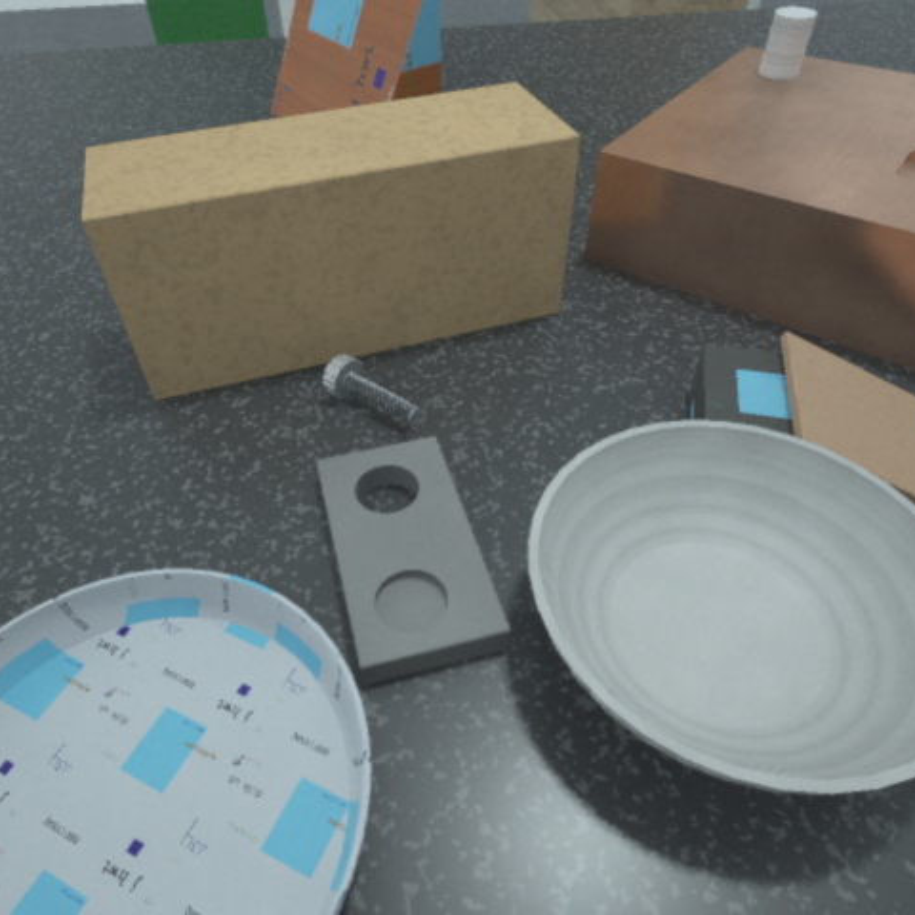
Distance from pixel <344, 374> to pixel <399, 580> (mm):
109 mm
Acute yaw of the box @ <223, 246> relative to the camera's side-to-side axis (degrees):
19 degrees
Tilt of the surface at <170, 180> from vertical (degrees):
90 degrees
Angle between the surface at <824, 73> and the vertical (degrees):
90 degrees
